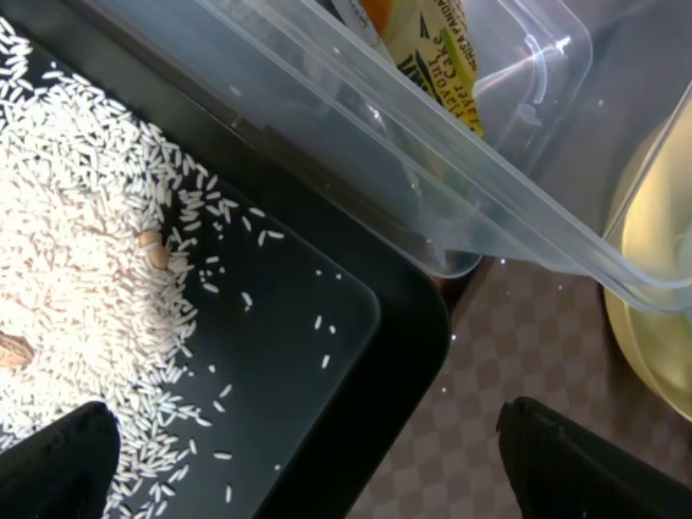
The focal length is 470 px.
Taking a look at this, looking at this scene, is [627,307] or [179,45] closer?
[179,45]

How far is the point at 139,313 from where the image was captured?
17.5 cm

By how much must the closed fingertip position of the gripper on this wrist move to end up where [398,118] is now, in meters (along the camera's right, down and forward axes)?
(0.021, -0.065, 0.010)

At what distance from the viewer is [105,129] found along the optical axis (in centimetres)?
16.8

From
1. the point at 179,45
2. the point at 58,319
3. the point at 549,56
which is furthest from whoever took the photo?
the point at 549,56

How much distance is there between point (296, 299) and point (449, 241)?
71 millimetres

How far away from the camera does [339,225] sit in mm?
180

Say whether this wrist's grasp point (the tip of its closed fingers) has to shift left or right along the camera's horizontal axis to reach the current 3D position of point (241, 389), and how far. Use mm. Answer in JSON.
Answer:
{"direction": "left", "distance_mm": 34}

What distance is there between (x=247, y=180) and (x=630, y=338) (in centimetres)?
20.7

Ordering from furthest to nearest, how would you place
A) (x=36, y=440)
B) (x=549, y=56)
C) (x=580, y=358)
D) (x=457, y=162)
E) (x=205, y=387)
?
(x=580, y=358), (x=549, y=56), (x=205, y=387), (x=457, y=162), (x=36, y=440)

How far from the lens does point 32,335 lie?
0.530 feet

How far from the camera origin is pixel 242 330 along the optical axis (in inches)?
7.50

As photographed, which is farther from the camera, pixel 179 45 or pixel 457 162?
pixel 179 45

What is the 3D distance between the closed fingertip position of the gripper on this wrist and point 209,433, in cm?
11.1

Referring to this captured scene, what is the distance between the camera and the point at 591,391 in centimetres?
25.4

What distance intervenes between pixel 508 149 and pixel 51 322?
0.208 m

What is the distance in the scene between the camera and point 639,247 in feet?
0.817

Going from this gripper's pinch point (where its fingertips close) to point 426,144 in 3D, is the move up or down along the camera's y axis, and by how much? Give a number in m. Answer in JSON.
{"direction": "up", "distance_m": 0.060}

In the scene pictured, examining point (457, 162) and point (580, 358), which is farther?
point (580, 358)

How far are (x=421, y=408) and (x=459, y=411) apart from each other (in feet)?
0.067

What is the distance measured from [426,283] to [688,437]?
0.213 meters

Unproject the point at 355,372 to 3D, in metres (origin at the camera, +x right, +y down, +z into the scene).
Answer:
(0.004, 0.050, 0.207)

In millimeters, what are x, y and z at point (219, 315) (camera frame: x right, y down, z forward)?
(-52, 23, 187)

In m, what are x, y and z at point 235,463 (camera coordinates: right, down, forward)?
(-0.047, 0.086, 0.193)

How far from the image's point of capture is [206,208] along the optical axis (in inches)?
7.20

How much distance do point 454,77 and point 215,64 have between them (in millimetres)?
95

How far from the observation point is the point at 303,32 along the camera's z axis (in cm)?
9.8
